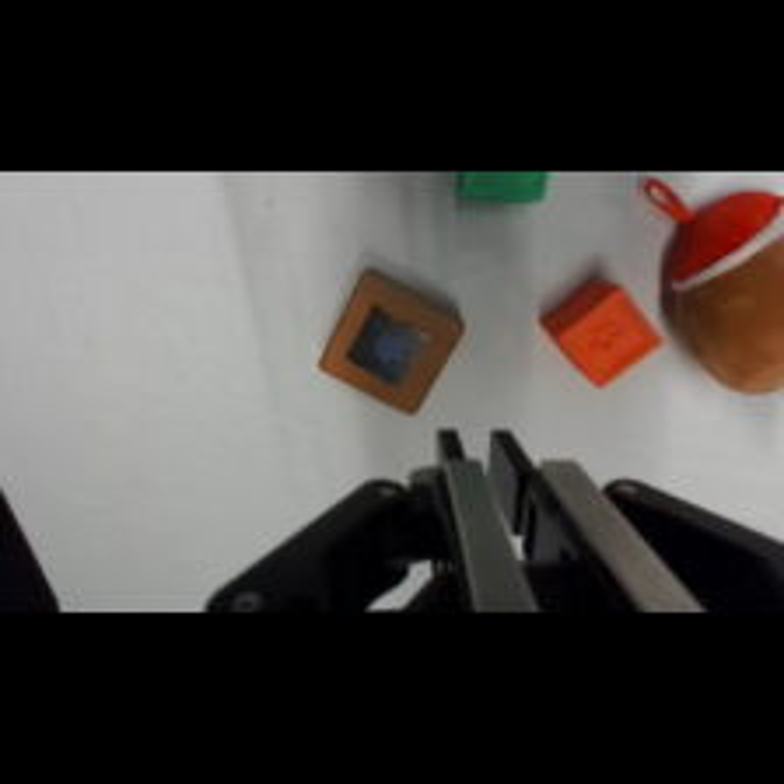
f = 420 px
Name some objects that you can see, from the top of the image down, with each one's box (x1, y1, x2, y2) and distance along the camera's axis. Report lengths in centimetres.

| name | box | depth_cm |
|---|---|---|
| brown plush toy | [644, 182, 784, 396] | 29.4 |
| brown wooden block | [318, 270, 466, 413] | 33.6 |
| orange cube | [542, 280, 662, 388] | 31.4 |

